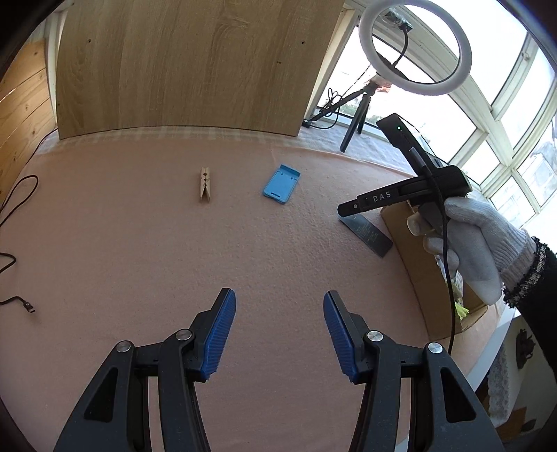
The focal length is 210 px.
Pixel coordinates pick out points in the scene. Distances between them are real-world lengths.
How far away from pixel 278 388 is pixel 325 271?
0.150 metres

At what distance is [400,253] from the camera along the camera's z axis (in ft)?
1.061

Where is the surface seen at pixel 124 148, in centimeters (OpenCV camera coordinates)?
(-26.9, -15.3, 27.5)

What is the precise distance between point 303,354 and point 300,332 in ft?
0.077

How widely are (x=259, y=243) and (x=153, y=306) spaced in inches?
5.56

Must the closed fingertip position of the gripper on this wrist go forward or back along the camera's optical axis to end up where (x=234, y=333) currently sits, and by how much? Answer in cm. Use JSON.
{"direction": "forward", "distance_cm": 6.1}

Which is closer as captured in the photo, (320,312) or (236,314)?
(236,314)

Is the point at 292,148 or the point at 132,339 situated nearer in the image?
the point at 132,339

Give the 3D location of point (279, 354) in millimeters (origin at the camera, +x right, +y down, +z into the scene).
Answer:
(-1, 117, 191)

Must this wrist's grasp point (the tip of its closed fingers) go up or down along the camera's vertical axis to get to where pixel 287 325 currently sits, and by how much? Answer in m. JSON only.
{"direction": "down", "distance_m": 0.057}

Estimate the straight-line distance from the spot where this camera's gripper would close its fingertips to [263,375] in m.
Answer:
0.109

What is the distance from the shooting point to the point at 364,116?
500 millimetres

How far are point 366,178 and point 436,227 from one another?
0.249 meters

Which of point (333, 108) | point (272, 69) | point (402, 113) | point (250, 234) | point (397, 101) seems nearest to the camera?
point (250, 234)

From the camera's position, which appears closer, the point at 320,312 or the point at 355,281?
the point at 320,312

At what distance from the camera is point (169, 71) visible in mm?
257

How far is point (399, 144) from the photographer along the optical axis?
192 millimetres

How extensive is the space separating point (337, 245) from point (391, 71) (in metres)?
0.421

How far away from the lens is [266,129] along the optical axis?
40.6 cm

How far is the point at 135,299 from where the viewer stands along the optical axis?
0.174m

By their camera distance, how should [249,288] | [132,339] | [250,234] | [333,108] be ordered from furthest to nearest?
[333,108], [250,234], [249,288], [132,339]

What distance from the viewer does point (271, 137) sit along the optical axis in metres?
0.405

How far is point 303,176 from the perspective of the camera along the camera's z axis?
35.6 centimetres

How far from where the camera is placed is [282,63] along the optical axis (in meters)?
0.304

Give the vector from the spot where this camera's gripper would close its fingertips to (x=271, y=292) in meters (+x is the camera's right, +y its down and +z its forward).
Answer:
(-0.008, 0.025, 0.096)

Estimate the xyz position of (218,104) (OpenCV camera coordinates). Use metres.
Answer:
(-0.116, -0.252, 0.339)

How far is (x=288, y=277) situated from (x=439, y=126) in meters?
0.944
